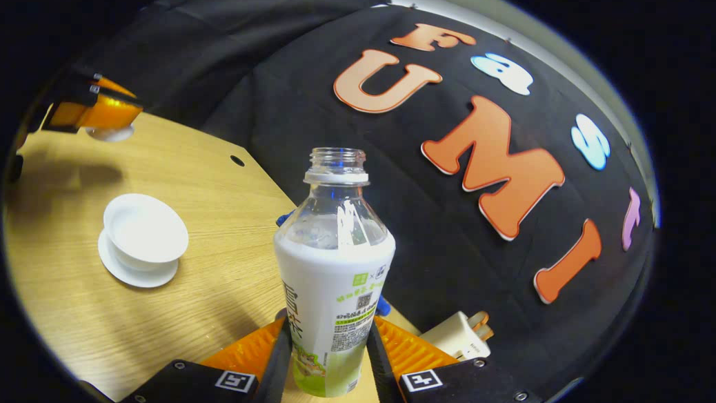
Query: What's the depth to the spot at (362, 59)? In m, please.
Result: 0.57 m
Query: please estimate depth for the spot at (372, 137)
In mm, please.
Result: 591 mm
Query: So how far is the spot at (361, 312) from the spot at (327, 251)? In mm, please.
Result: 42 mm
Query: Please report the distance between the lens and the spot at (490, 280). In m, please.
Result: 0.47 m
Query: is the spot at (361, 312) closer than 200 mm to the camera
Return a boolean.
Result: true
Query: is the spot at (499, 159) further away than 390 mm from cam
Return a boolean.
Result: true
